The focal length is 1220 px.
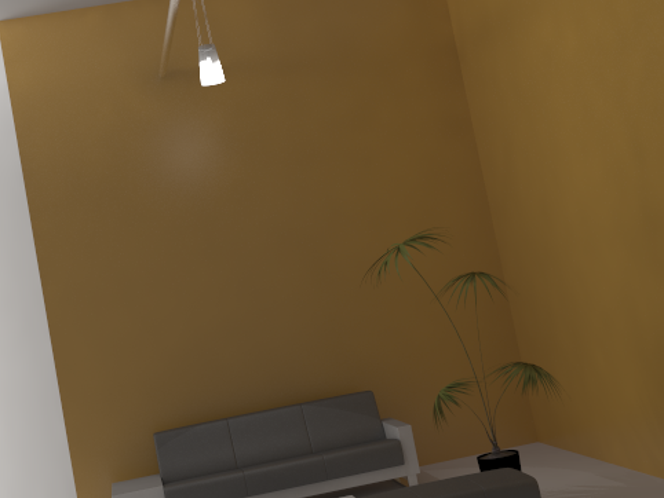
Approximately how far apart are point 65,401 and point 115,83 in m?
2.79

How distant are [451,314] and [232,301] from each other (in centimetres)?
195

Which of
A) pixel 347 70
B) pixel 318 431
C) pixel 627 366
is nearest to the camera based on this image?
pixel 627 366

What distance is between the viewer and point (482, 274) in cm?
838

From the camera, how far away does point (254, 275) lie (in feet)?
35.2

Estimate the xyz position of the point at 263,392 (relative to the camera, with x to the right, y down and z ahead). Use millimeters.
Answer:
(-597, 1244, 10677)

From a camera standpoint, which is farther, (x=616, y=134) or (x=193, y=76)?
(x=193, y=76)

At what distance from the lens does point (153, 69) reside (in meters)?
10.7

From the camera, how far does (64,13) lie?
10.6 m

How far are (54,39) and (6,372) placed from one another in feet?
10.1

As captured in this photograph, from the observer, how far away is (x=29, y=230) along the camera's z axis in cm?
1045

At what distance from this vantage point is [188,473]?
32.9 feet

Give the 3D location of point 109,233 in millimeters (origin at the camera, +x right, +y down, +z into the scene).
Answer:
(-1934, -136, 10526)

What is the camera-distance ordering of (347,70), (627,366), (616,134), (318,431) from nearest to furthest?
(616,134) < (627,366) < (318,431) < (347,70)

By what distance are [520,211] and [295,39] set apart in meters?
2.52

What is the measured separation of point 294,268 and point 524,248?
1.98 meters

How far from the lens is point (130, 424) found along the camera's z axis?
1047cm

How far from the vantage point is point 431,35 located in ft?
36.5

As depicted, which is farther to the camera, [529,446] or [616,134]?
[529,446]

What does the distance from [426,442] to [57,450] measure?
3.21m

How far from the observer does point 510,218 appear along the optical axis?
1063 centimetres

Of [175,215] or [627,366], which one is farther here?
[175,215]

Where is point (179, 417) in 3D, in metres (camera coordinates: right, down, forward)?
(-1.31, 1.45, 10.55)
